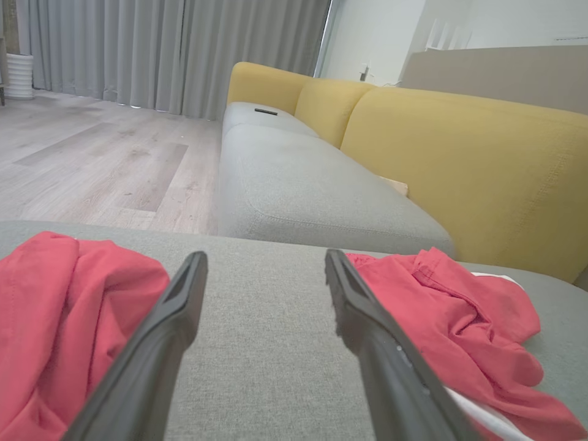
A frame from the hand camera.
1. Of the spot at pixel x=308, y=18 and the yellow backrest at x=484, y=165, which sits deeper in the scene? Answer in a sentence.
As for the spot at pixel x=308, y=18 and the yellow backrest at x=484, y=165, the farther away is the spot at pixel x=308, y=18.
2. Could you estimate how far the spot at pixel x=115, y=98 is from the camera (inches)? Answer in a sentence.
The estimated depth of the spot at pixel x=115, y=98 from the camera is 124.5 in.
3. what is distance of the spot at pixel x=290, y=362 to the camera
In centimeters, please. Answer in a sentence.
Along the camera's viewing axis, the spot at pixel x=290, y=362 is 24.2 cm out.
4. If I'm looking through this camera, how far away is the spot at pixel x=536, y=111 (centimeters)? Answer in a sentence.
In this image, the depth of the spot at pixel x=536, y=111 is roughly 76.1 cm.
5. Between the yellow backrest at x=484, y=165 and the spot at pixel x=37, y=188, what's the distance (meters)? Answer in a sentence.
The yellow backrest at x=484, y=165 and the spot at pixel x=37, y=188 sit about 1.560 m from each other.
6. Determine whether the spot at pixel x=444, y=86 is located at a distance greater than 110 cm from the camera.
Yes.
